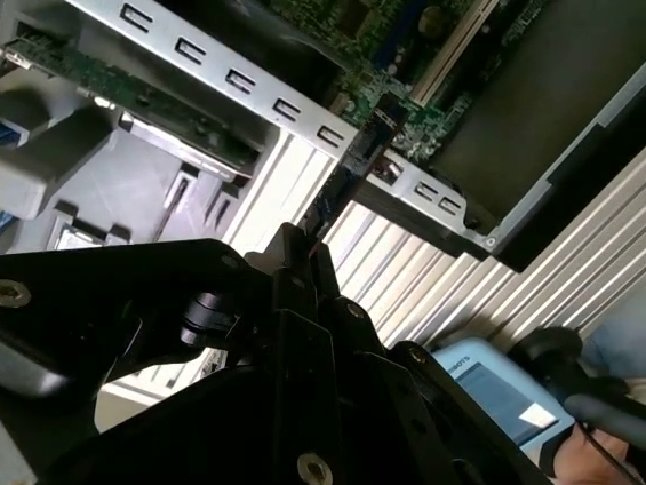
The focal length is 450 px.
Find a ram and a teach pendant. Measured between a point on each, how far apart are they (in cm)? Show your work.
Ram: pixel (340, 190), depth: about 14.8 cm
Teach pendant: pixel (496, 392), depth: about 48.2 cm
Gap in the image plane: about 26.5 cm
Depth gap = 48.2 - 14.8 = 33.4 cm
Distance = sqrt(gap in the image plane^2 + depth gap^2) = sqrt(26.5^2 + 33.4^2) = 42.6 cm
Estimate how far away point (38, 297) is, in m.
0.074
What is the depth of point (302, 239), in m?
0.152
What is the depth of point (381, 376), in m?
0.092
